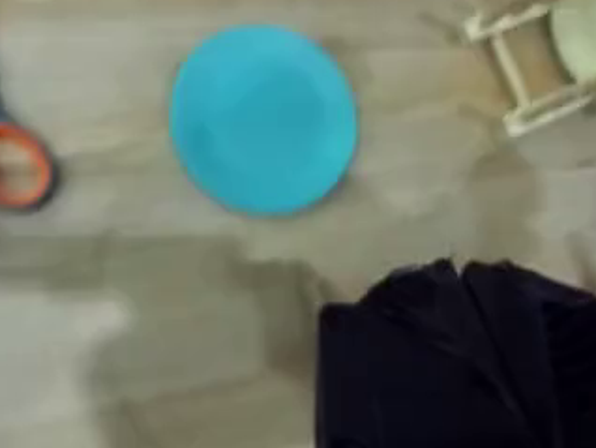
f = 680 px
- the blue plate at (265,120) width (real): 0.11 meters
